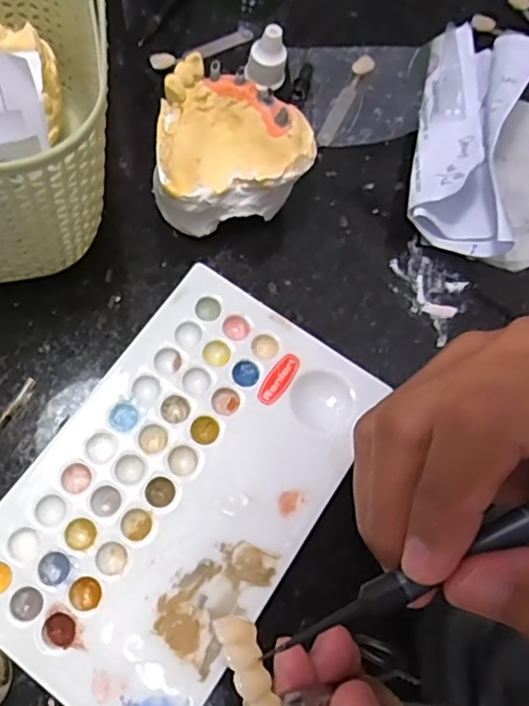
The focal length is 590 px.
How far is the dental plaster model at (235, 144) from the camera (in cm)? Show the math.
Edges: (195, 52), (195, 237)
Physical size: about 7.8 cm
Size in the image = 237 - 52 = 185 px
Depth = focal length * physical size / size in the image = 590 * 7.8 / 185 = 24.9 cm
